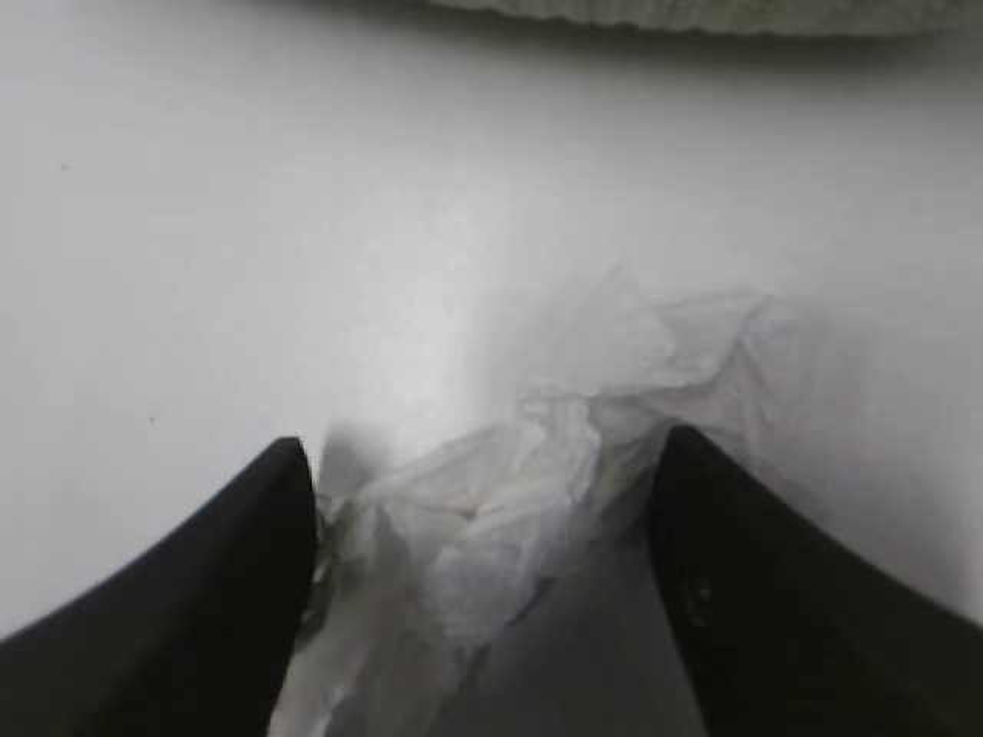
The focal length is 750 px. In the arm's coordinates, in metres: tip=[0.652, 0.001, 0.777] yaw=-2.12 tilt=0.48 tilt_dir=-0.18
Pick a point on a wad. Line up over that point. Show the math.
Wad: pixel (522, 493)
Where the gripper would land: (487, 498)
Gap right in the picture ≈ 0.006 m
Gap up in the picture ≈ 0.003 m
Picture right, in the arm's axes = (cos(yaw), sin(yaw)) = (cos(-2.12), sin(-2.12)) = (-0.522, -0.853)
Picture up, in the arm's axes = (-sin(yaw), cos(yaw)) = (0.853, -0.522)
Move = gap right × picture right + gap up × picture up = 0.006 × (-0.522, -0.853) + 0.003 × (0.853, -0.522) = (-0.001, -0.007) m
Target = tip + move = (0.652, 0.001) + (-0.001, -0.007) = (0.651, -0.006) m
Distance to move = √((-0.001)² + (-0.007)²) = 0.007 m
Already lined up (within 0.02 m)? 0.007 < 0.02, so yes
